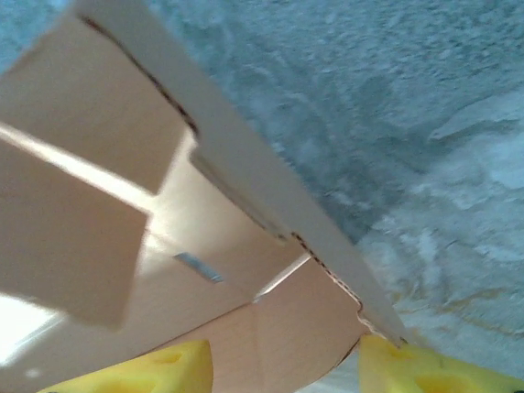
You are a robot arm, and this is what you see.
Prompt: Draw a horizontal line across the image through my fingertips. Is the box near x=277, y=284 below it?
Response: no

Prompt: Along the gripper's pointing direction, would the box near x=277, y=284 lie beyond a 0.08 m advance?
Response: no

